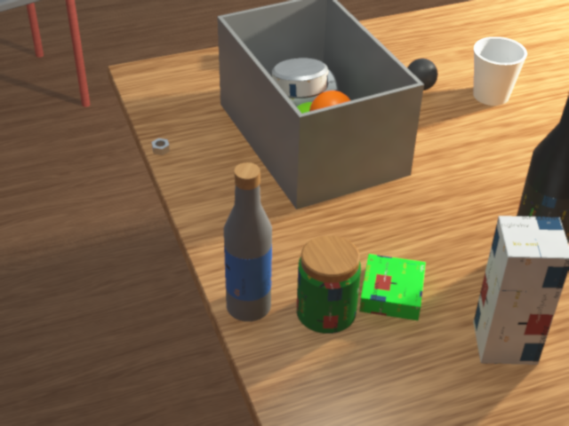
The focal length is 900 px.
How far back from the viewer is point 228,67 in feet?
4.787

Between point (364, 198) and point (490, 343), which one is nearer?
point (490, 343)

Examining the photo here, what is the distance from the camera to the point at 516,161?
4.754 feet

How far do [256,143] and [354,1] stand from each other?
7.795 ft

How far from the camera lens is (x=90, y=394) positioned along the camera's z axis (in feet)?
7.157

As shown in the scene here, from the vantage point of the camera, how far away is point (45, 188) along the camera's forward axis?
2.752 m

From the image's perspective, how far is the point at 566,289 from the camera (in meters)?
1.237

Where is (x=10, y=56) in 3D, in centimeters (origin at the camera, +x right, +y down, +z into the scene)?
(-100.5, -57.5, 330.6)

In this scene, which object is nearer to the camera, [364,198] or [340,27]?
[364,198]

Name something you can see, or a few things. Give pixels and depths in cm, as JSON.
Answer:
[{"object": "jar", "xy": [328, 284], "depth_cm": 110.6}, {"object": "box", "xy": [392, 287], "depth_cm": 119.6}]

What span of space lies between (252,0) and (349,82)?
2250 millimetres

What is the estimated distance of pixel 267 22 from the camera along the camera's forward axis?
58.29 inches

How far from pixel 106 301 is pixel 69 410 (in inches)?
13.96

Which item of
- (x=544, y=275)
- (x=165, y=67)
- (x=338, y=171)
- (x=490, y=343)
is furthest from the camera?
(x=165, y=67)

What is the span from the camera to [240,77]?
4.652 feet

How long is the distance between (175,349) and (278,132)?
110.2 centimetres

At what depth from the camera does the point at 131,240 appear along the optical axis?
8.484 ft

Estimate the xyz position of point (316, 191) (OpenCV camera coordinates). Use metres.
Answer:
(0.048, -0.032, 1.345)
